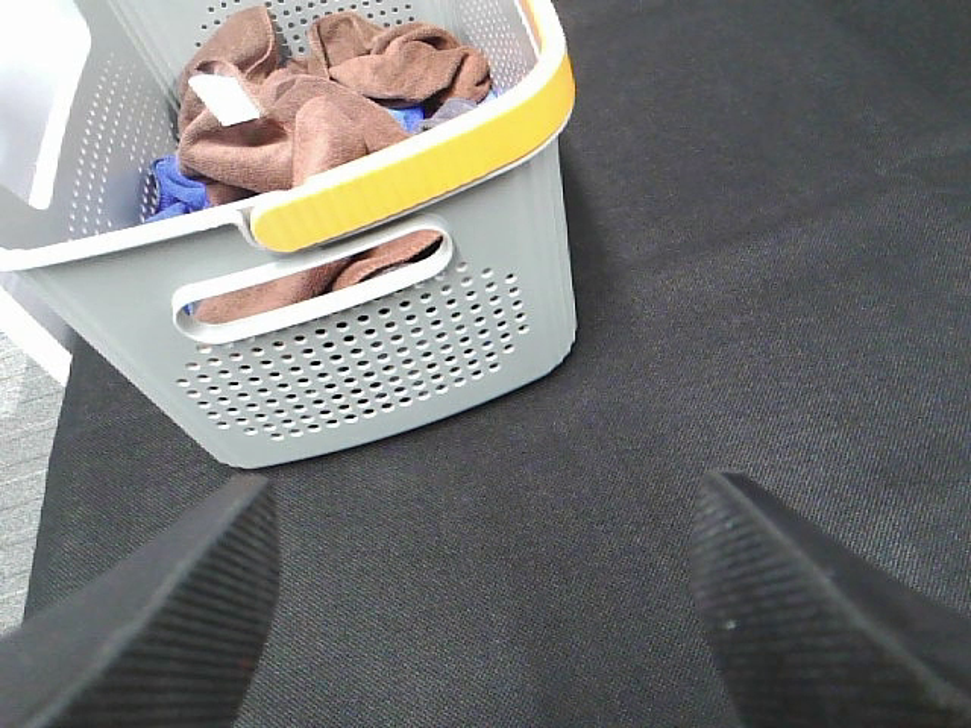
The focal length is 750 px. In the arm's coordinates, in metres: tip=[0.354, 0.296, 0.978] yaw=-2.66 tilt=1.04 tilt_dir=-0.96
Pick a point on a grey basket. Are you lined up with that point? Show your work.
Grey basket: at (380, 357)
Where the gripper would land if lowered straight down: below the picture
Offset right in the picture: about -0.085 m
Offset up in the picture: about 0.170 m
Picture right, in the arm's axes = (cos(yaw), sin(yaw)) = (cos(-2.66), sin(-2.66)) = (-0.886, -0.463)
Picture up, in the arm's axes = (-sin(yaw), cos(yaw)) = (0.463, -0.886)
Move = offset right * picture right + offset up * picture up = -0.085 * (-0.886, -0.463) + 0.170 * (0.463, -0.886) = (0.154, -0.111) m
New position = tip + move = (0.354, 0.296) + (0.154, -0.111) = (0.508, 0.185) m
Distance to move = sqrt(0.154^2 + (-0.111)^2) = 0.190 m
Lined up (within 0.02 m)? 0.190 >= 0.02, so no
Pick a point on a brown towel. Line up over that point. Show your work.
Brown towel: at (296, 129)
Where the gripper would land if lowered straight down: below the picture
Offset right in the picture: about -0.126 m
Offset up in the picture: about 0.288 m
Picture right, in the arm's axes = (cos(yaw), sin(yaw)) = (cos(-2.66), sin(-2.66)) = (-0.886, -0.463)
Picture up, in the arm's axes = (-sin(yaw), cos(yaw)) = (0.463, -0.886)
Move = offset right * picture right + offset up * picture up = -0.126 * (-0.886, -0.463) + 0.288 * (0.463, -0.886) = (0.245, -0.197) m
New position = tip + move = (0.354, 0.296) + (0.245, -0.197) = (0.599, 0.099) m
Distance to move = sqrt(0.245^2 + (-0.197)^2) = 0.314 m
Already lined up (within 0.02 m)? 0.314 >= 0.02, so no
